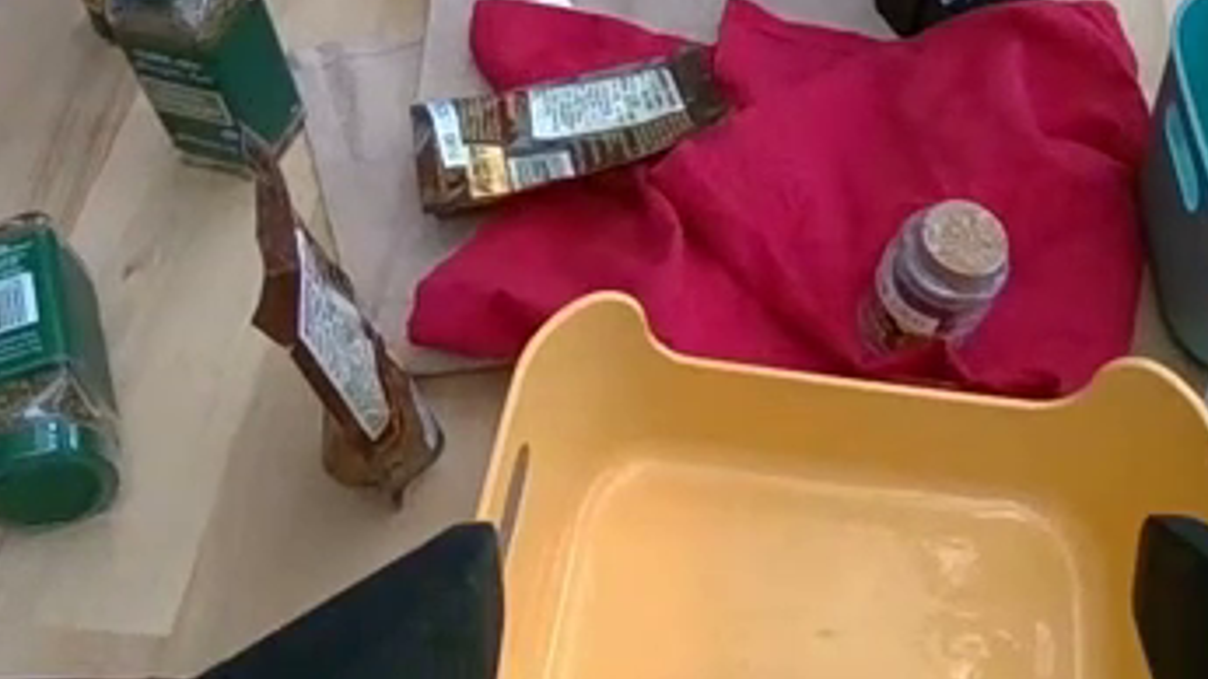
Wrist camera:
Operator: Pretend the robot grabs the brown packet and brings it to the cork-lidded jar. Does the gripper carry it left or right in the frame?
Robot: right
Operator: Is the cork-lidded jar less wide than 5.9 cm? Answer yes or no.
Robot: Yes.
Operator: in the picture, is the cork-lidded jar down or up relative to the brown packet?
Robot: down
